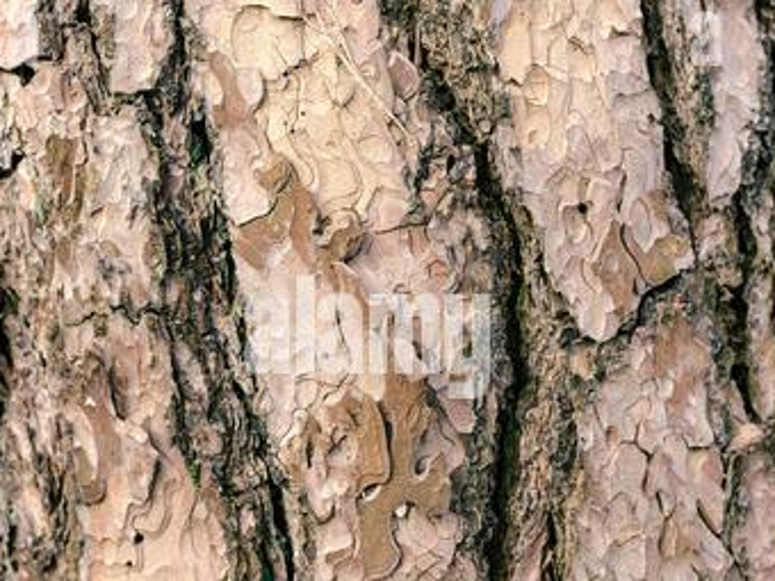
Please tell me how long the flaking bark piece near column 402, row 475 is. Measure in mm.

75

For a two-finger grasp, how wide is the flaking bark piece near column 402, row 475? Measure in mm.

33

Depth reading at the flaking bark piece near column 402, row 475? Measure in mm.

731

